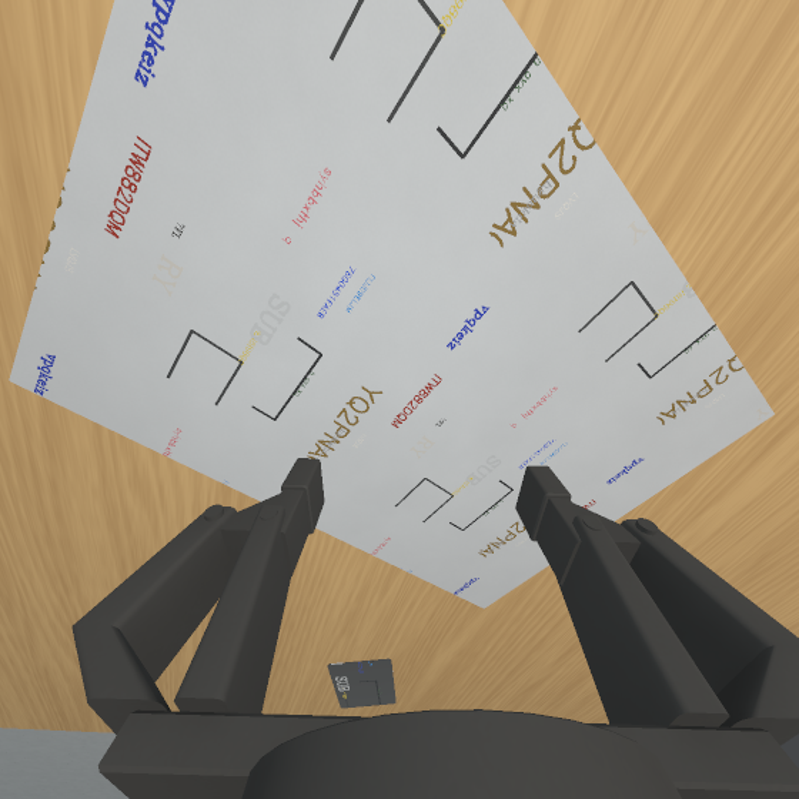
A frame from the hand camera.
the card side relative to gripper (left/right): left
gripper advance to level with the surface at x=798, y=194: 42 millimeters
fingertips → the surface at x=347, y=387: 54 millimeters
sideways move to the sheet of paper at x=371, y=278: left by 20 millimeters
